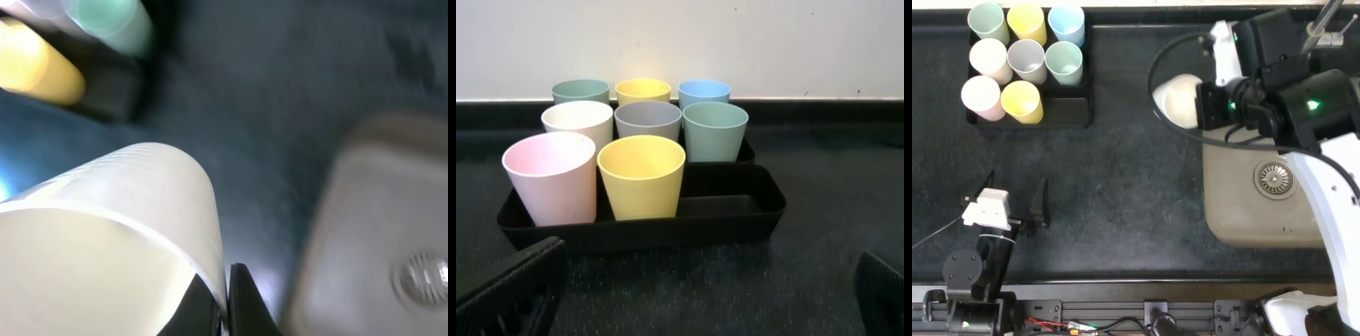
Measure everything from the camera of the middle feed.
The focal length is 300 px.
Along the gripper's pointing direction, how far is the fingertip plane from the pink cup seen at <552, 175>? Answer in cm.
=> 13.0
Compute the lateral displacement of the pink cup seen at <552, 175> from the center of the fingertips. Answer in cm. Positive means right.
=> -12.1
